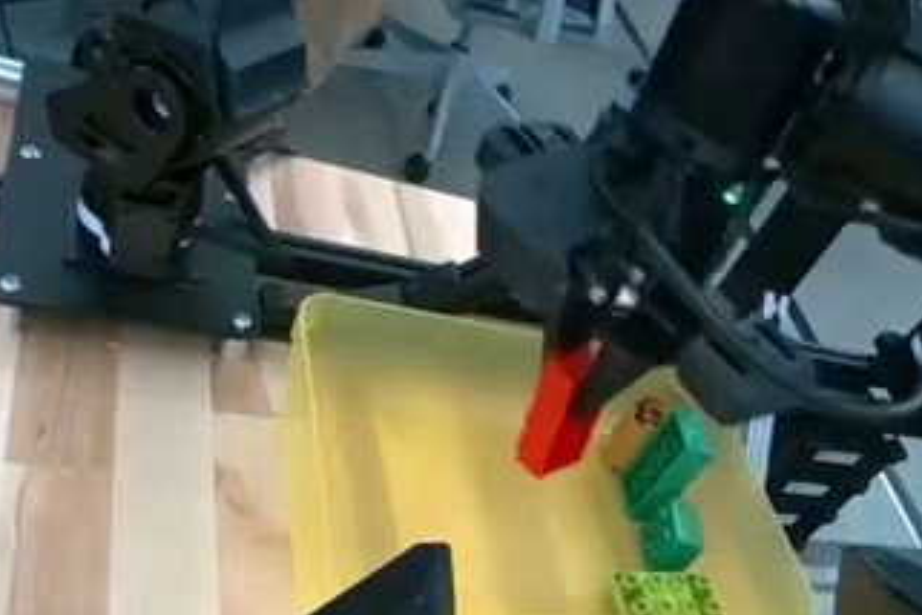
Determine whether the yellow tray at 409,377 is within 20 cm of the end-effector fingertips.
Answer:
no
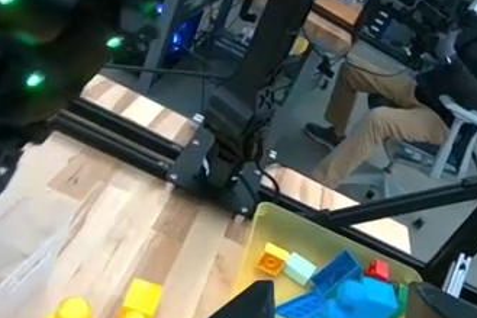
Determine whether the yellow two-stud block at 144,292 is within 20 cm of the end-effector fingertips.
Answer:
no
